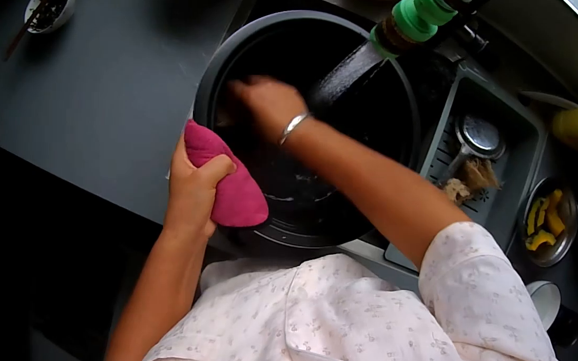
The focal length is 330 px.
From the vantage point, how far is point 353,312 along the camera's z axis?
234 mm

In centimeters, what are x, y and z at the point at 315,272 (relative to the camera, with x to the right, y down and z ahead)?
(2.8, 9.8, 33.5)

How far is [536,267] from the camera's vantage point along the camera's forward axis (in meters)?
0.491

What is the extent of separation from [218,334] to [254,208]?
6.34 inches

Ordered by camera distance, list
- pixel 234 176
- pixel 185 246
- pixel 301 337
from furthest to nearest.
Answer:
pixel 234 176, pixel 185 246, pixel 301 337

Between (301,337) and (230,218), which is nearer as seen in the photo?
(301,337)

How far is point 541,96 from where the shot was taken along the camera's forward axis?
489 mm

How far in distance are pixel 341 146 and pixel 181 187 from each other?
0.181 metres

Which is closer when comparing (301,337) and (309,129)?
(301,337)

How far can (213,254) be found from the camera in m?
0.637

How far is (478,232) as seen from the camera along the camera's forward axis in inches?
9.87

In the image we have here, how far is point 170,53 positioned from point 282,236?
0.364 meters

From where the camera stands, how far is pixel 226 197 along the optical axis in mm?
339

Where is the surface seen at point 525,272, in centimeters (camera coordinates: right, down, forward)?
(47.7, 17.0, 50.7)

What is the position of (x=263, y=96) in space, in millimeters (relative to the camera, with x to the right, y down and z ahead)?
(-32, -107, 403)

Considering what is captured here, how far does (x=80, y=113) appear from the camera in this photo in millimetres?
532

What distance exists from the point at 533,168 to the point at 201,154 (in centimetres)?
61.7

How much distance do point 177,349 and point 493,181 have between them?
0.621m

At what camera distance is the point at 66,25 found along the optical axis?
1.669ft

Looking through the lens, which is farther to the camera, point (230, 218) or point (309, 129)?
point (309, 129)

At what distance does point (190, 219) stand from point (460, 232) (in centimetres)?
25.9

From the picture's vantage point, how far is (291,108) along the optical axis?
16.17 inches

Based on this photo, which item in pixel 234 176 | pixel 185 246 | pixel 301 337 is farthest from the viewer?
pixel 234 176
